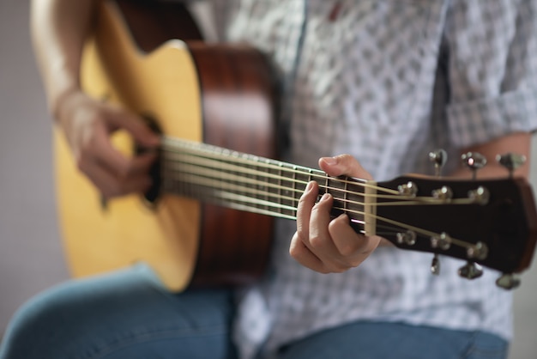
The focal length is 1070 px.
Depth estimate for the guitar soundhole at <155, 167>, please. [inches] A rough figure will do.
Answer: 46 inches
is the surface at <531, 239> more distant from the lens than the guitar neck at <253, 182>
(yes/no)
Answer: no
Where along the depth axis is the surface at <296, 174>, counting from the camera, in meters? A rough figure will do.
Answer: 0.86 meters
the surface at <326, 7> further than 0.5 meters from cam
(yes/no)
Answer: yes
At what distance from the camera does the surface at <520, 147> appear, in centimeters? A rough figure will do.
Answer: 100 centimeters
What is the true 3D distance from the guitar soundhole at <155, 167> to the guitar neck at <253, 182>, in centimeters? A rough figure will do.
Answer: 25 centimeters
